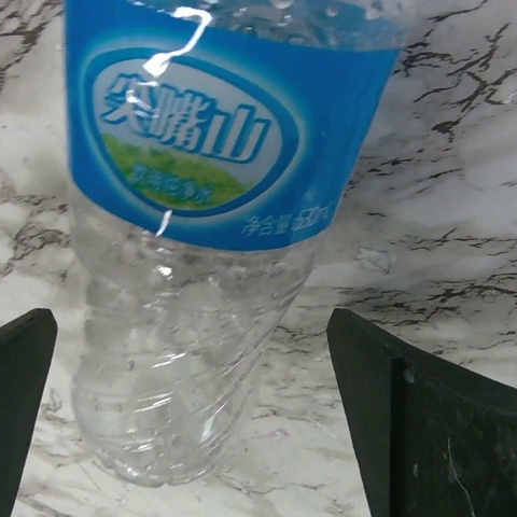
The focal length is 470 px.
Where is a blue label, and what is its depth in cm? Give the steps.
Position in the image: (218, 140)
Endpoints: (192, 243), (231, 32)
Span in the image = sqrt((231 - 192)^2 + (243 - 32)^2) = 215 px
Real span: about 3.8 cm
Depth = focal length * real span / span in the image = 470 * 3.8 / 215 = 8.3 cm
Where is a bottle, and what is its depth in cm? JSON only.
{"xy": [224, 88], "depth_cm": 7.1}
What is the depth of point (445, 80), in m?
0.110
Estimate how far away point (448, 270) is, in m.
0.135
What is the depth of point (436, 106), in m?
0.113
